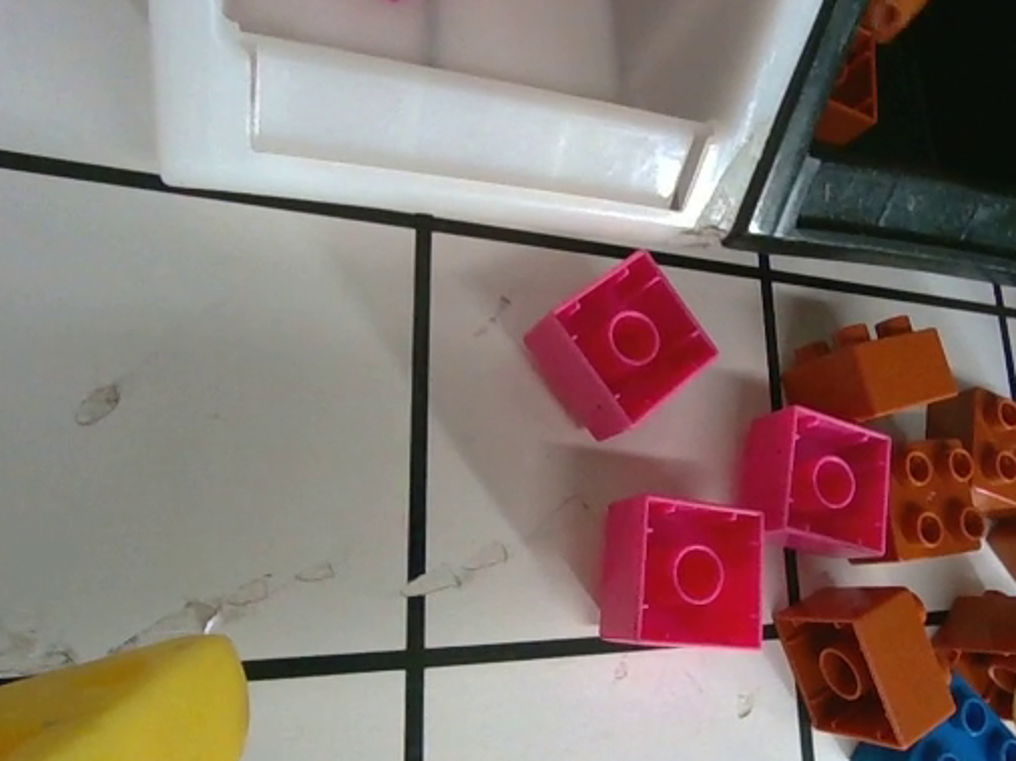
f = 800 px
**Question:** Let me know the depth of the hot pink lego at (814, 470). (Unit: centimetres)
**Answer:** That's 19.6 cm.

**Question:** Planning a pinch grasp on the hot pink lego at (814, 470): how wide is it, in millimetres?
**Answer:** It's about 38 mm across.

